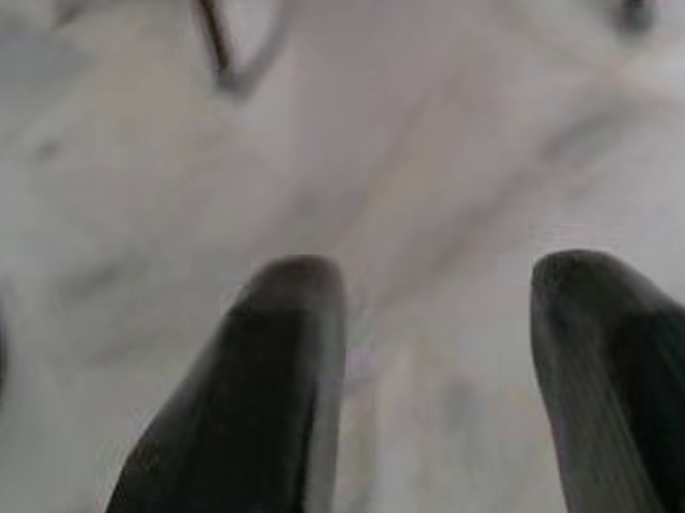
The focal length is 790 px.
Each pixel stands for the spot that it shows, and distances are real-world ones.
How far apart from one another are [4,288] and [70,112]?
209 millimetres

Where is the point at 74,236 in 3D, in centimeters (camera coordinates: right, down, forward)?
(-29.4, -2.3, 87.4)

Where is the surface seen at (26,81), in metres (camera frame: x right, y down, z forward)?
(-0.367, -0.203, 0.920)

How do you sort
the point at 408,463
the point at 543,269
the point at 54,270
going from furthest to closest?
the point at 54,270 → the point at 408,463 → the point at 543,269

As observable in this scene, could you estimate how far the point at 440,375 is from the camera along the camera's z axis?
2.415 feet

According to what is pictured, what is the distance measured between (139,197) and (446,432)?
1.349 feet

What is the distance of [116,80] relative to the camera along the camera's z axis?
2.913 feet

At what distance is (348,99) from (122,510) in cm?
78.5

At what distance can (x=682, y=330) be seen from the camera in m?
0.074

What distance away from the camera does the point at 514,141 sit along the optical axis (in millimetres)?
774

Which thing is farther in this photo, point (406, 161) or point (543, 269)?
point (406, 161)

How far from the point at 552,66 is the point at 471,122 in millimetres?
98

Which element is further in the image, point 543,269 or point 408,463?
point 408,463

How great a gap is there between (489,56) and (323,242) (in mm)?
256

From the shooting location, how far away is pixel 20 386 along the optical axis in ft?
2.863

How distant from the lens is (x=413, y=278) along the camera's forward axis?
2.534 feet

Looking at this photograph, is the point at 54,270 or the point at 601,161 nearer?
the point at 601,161

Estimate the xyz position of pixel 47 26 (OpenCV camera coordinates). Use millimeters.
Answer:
(-346, -271, 924)

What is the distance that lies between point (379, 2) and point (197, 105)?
8.90 inches

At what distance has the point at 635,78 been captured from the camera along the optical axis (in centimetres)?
74.2

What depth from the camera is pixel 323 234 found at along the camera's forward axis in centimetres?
80.6

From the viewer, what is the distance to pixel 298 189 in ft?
2.692

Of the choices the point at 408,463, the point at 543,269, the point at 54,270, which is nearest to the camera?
the point at 543,269
